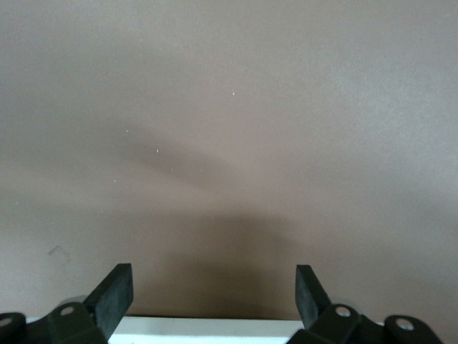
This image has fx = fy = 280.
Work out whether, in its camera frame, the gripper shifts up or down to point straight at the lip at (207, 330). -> down
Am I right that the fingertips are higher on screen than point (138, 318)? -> yes
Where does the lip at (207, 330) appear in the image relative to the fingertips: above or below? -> below
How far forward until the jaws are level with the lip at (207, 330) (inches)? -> about 6.3 inches
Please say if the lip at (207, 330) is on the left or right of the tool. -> left
